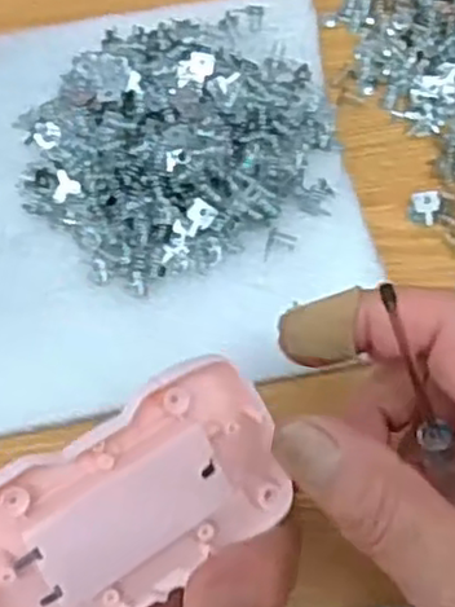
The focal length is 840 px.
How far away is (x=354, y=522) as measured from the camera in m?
0.203

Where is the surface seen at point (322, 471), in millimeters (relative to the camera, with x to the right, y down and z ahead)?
(23, 40, 207)

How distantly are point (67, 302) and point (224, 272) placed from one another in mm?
63

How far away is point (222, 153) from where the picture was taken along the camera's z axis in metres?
0.333

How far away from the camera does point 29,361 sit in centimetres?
33.1

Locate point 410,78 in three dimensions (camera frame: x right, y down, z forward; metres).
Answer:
(0.082, -0.101, 0.364)

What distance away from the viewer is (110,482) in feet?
0.741

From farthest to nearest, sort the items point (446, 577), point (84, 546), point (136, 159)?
point (136, 159) → point (84, 546) → point (446, 577)

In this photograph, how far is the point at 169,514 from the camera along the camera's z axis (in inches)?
9.22

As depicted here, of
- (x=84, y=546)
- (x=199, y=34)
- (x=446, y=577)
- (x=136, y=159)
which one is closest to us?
(x=446, y=577)

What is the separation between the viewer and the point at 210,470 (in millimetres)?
233

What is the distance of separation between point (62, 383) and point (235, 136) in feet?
0.389

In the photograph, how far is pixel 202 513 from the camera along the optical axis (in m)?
0.237

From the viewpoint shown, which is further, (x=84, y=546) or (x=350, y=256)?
(x=350, y=256)

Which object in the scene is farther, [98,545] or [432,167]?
[432,167]

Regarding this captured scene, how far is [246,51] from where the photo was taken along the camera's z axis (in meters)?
0.373

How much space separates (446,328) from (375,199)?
15.2cm

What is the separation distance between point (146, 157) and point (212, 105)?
3.4 centimetres

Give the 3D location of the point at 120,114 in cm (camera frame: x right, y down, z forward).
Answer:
(-4.4, -7.8, 34.1)

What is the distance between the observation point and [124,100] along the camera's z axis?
0.343 m

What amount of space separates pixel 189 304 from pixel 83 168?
0.071 m

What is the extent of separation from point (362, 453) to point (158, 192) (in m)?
0.160

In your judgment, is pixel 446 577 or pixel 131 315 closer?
pixel 446 577
